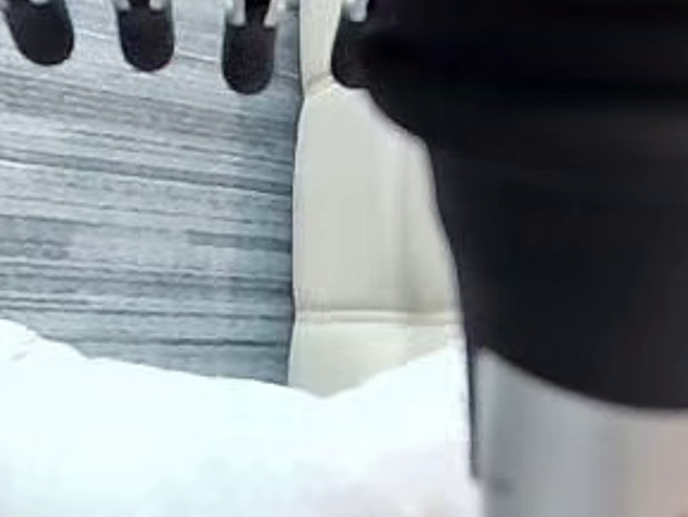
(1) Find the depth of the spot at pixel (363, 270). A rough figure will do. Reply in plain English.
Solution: Around 53 centimetres.
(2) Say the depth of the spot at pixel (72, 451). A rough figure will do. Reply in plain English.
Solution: About 40 centimetres.
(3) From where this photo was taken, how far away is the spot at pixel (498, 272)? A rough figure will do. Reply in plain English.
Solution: About 7 centimetres.
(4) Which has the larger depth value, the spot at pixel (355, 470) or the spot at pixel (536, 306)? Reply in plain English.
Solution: The spot at pixel (355, 470) sits farther back.
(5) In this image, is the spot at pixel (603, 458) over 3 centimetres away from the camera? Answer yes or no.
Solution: yes
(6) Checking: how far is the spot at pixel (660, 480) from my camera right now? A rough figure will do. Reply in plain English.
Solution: I'd say 7 centimetres.
